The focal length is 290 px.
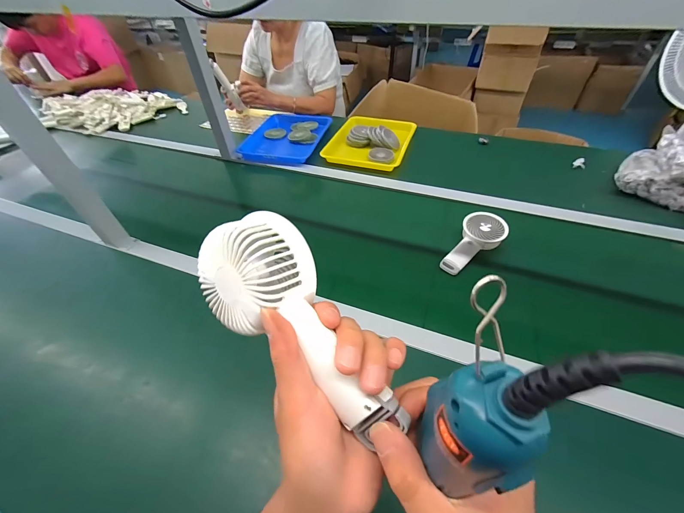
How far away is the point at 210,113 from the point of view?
851mm

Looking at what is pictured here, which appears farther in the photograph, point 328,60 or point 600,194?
point 328,60

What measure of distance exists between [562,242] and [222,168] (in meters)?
1.00

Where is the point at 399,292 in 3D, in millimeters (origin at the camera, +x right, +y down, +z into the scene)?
(112, 71, 567)

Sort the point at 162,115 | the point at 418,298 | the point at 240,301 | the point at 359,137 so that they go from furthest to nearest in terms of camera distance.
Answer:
the point at 162,115 → the point at 359,137 → the point at 418,298 → the point at 240,301

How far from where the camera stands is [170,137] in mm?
1283

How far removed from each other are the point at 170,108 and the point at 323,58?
2.295 ft

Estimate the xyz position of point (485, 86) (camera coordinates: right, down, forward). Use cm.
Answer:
(101.8, -121.0, 206.6)

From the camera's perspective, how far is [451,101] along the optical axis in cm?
129.0

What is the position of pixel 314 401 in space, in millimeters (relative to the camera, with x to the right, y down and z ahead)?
(-16, 85, 171)

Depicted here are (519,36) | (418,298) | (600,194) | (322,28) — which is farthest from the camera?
(519,36)

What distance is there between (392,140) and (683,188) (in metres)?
0.71

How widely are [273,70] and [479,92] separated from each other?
5.342ft

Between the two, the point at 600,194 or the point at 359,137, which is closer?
the point at 600,194

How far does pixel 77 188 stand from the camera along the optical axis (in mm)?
603

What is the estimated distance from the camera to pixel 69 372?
0.49 m

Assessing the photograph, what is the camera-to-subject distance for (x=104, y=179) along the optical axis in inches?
37.57

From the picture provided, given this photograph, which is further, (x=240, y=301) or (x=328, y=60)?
(x=328, y=60)

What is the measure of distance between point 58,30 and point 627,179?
2497mm

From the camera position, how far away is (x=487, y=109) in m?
2.18

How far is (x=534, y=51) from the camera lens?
1.77 m

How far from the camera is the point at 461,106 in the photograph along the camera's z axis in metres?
1.28
